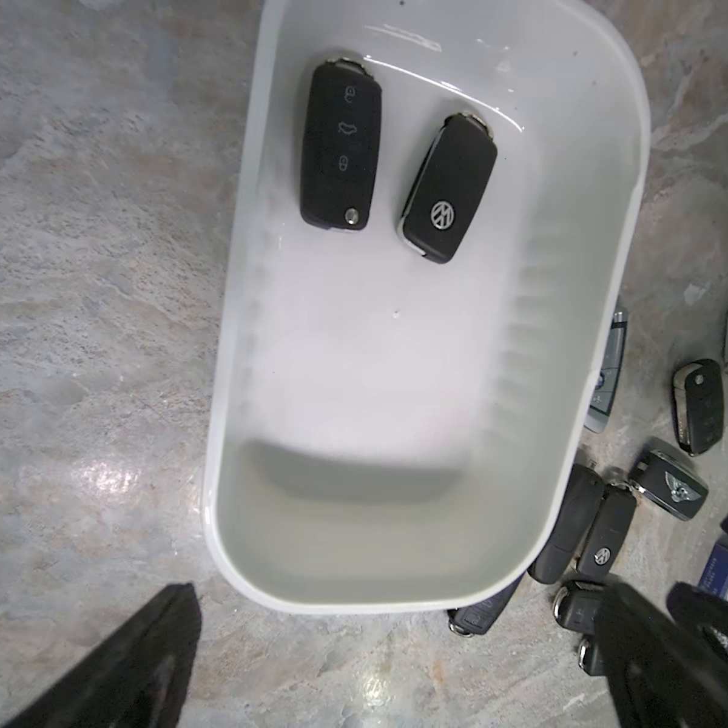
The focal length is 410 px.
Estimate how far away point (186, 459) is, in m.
0.207
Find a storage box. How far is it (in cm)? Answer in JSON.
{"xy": [633, 208], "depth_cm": 17.9}
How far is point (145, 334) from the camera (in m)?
0.190
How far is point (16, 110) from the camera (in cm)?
16.1
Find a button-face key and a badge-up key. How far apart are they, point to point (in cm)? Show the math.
Button-face key: at (340, 144), depth ≈ 18.3 cm
Badge-up key: at (449, 188), depth ≈ 20.2 cm
Offset in the image plane ≈ 5.3 cm
Depth offset = 20.2 - 18.3 = 1.9 cm
Distance = √(offset in the image plane² + depth offset²) = √(5.3² + 1.9²) = 5.6 cm
